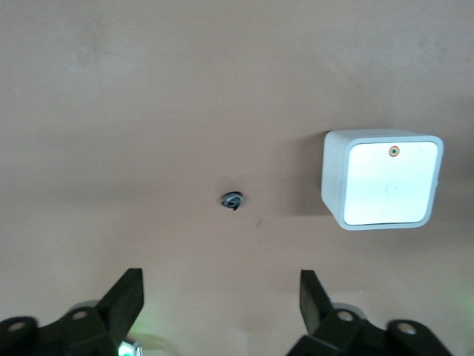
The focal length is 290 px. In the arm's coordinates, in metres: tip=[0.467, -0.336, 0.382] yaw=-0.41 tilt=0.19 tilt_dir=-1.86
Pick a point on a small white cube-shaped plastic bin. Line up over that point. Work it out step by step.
Small white cube-shaped plastic bin: at (381, 173)
Going straight down, the gripper lands at: (228, 157)
Error right in the picture ≈ 0.227 m
Error up in the picture ≈ -0.006 m
Picture right, in the arm's axes = (cos(yaw), sin(yaw)) = (cos(-0.41), sin(-0.41)) = (0.917, -0.399)
Picture up, in the arm's axes = (-sin(yaw), cos(yaw)) = (0.399, 0.917)
Move = error right × picture right + error up × picture up = 0.227 × (0.917, -0.399) + (-0.006) × (0.399, 0.917) = (0.206, -0.096) m
Goal = tip + move = (0.467, -0.336) + (0.206, -0.096) = (0.673, -0.432) m
Distance to move = √(0.206² + (-0.096)²) = 0.227 m
Lined up before moving (within 0.02 m)? 0.227 ≥ 0.02, so no
